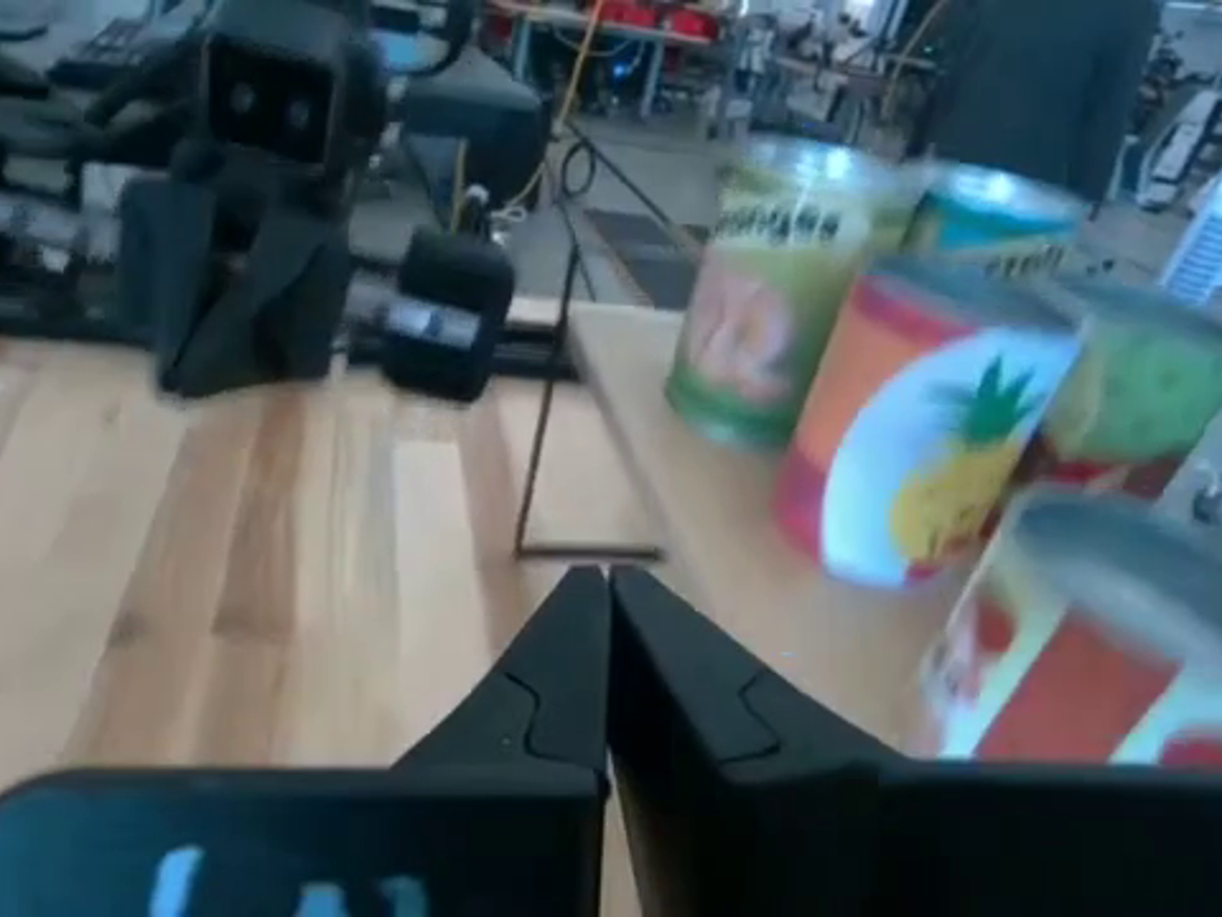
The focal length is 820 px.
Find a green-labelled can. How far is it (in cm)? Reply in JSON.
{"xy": [821, 202], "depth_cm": 27.3}
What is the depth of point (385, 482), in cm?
51.1
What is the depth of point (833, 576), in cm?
25.3
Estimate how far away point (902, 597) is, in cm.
25.0
